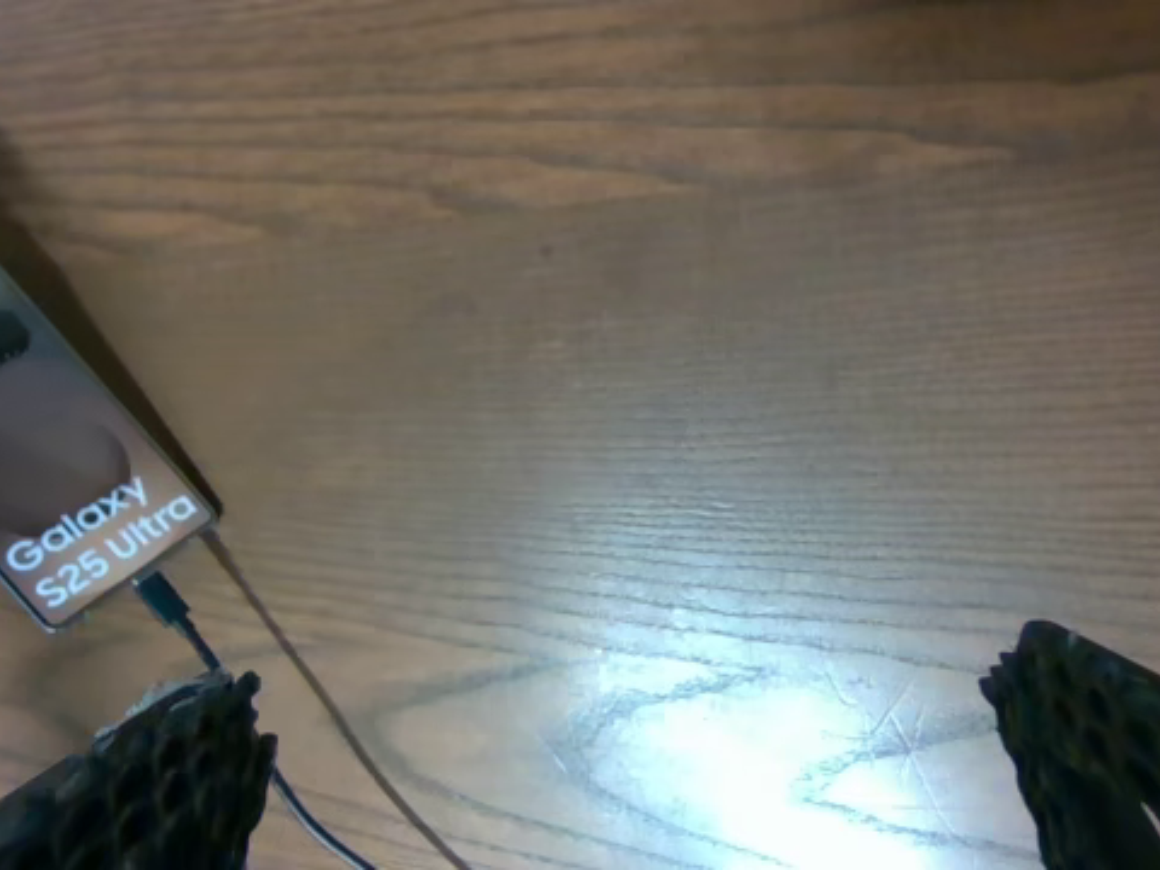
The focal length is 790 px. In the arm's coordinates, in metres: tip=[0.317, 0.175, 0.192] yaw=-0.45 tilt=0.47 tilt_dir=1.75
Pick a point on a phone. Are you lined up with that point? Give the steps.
Phone: pixel (35, 460)
Where the gripper would land: (760, 500)
Error right in the image ≈ -0.309 m
Error up in the image ≈ 0.008 m
Image right, in the arm's axes = (cos(yaw), sin(yaw)) = (cos(-0.45), sin(-0.45)) = (0.900, -0.435)
Image up, in the arm's axes = (-sin(yaw), cos(yaw)) = (0.435, 0.900)
Move = error right · image right + error up · image up = -0.309 · (0.900, -0.435) + 0.008 · (0.435, 0.900) = (-0.275, 0.142) m
New position = tip + move = (0.317, 0.175) + (-0.275, 0.142) = (0.042, 0.317) m
Distance to move = √((-0.275)² + 0.142²) = 0.309 m
Lined up (within 0.02 m)? 0.309 ≥ 0.02, so no
